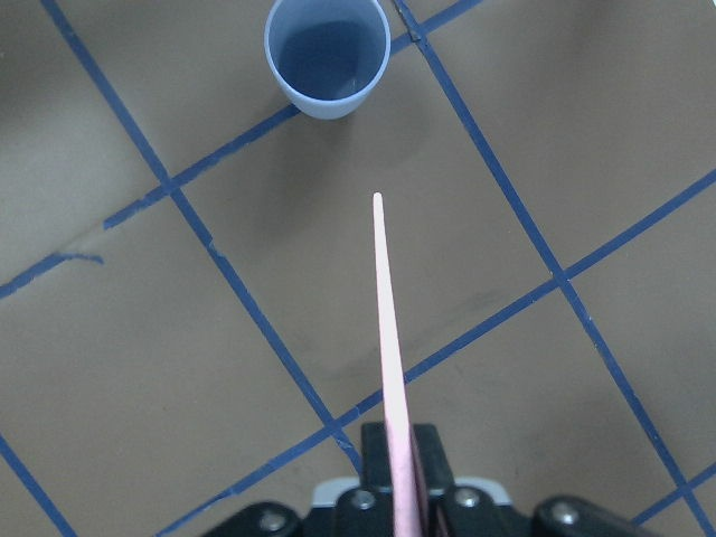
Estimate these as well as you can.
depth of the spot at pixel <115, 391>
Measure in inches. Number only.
17.3

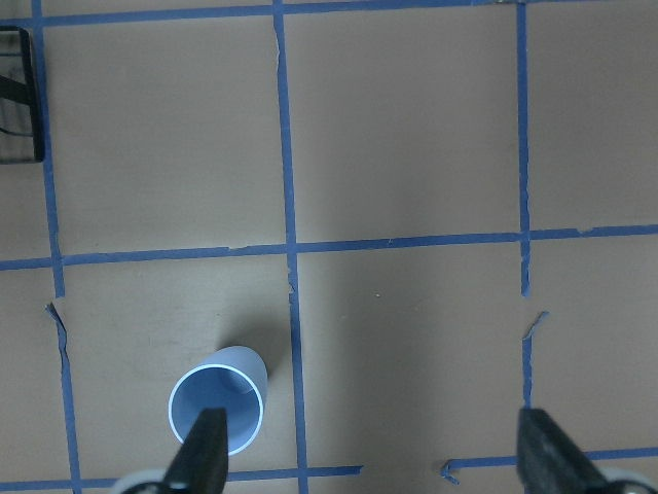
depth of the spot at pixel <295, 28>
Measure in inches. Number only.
18.4

